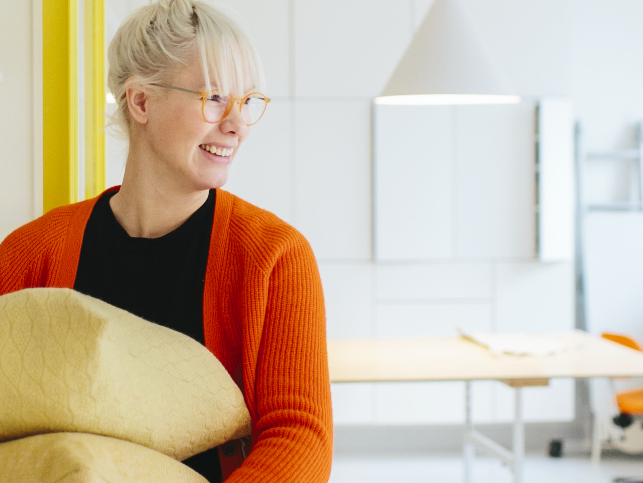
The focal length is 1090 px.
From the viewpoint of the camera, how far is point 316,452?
4.00 feet

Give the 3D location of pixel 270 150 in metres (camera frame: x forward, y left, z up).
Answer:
(5.40, 0.26, 0.45)

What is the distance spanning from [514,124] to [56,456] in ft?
15.9

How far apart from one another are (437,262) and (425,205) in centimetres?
29

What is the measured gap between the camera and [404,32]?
546cm

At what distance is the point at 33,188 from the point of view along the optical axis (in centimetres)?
210

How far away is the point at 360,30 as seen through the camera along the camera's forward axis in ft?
17.8

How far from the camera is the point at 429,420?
5652 mm

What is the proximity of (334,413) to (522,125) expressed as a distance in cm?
171

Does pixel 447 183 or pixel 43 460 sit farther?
pixel 447 183

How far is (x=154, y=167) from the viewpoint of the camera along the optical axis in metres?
1.40

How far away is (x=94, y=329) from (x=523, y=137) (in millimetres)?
4804

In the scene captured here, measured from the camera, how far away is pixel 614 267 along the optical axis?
245 inches

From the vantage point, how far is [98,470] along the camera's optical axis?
0.99 metres

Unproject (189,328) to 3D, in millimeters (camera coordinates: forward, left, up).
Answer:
(1337, 163, -106)

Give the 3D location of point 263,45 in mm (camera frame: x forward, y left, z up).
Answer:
(5399, 291, 973)

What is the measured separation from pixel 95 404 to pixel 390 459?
16.6 ft

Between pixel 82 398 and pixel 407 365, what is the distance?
2939 millimetres

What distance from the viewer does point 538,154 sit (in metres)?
5.61
